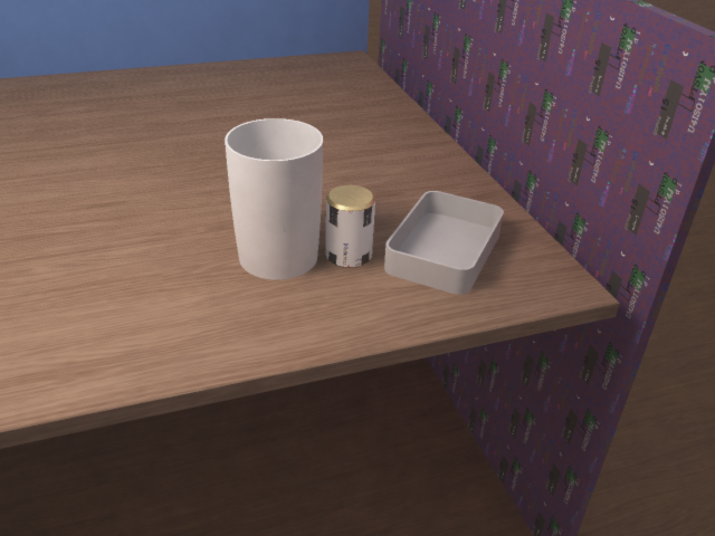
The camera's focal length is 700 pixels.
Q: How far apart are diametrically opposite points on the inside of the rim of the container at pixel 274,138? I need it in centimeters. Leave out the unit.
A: 13.2
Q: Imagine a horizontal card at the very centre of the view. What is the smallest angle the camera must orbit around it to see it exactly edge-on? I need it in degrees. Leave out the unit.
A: 36
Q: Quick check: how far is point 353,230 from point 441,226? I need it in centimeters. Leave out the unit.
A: 21.1
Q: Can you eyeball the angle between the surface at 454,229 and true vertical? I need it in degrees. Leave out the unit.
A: 90
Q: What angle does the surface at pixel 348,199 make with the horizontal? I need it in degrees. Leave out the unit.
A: 0
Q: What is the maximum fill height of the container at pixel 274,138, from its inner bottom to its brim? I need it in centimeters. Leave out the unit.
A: 20.0
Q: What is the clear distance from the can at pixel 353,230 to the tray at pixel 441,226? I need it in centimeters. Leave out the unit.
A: 2.5
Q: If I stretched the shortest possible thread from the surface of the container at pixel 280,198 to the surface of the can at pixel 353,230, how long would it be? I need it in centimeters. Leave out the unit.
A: 0.7
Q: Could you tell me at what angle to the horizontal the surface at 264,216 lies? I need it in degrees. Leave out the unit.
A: 88
